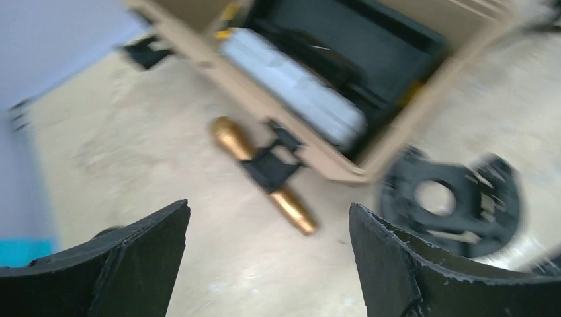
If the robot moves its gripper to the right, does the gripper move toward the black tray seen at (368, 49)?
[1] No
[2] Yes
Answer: [2] Yes
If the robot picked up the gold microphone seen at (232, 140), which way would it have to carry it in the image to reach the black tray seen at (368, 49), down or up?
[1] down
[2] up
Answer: [2] up
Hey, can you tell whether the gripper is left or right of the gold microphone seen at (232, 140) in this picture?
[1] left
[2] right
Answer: [2] right
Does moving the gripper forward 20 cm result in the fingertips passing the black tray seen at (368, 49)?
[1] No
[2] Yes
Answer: [1] No
